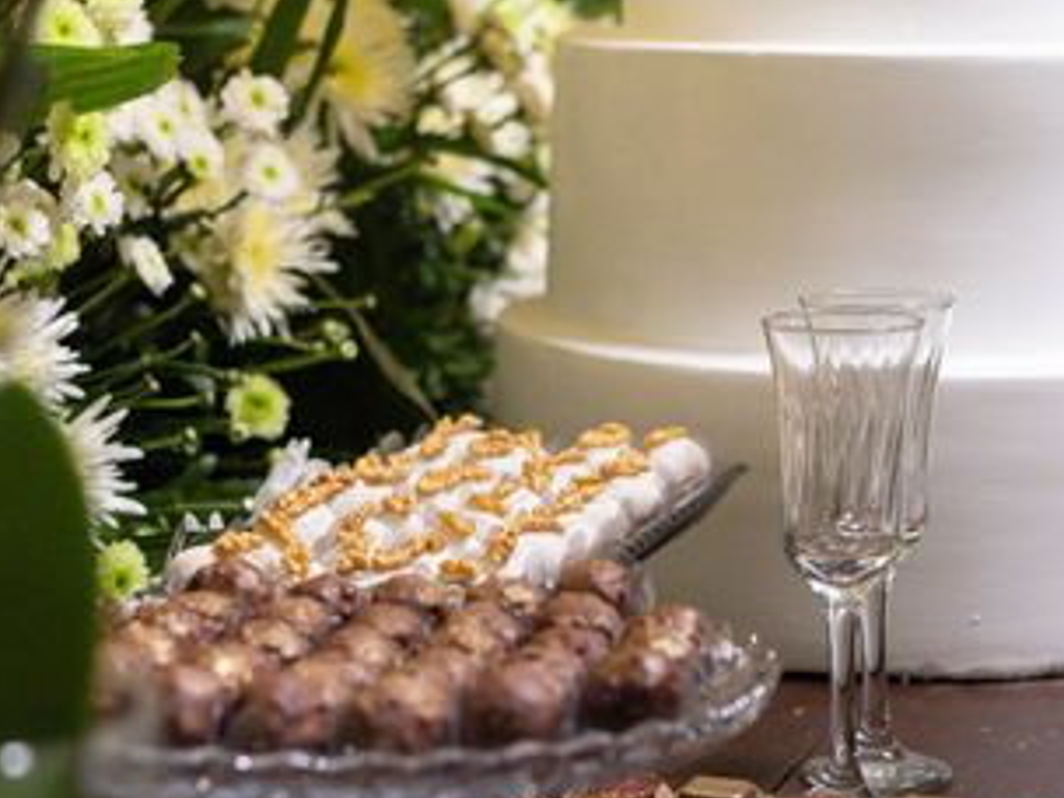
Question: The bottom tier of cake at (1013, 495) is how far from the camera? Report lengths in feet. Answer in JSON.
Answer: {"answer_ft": 6.9}

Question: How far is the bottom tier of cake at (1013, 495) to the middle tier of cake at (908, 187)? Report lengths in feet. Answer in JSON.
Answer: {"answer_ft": 0.5}

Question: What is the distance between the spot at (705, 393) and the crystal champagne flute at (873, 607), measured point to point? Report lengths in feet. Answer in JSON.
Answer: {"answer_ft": 0.8}

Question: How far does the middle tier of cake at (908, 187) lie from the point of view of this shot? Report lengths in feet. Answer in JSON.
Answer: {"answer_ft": 6.9}

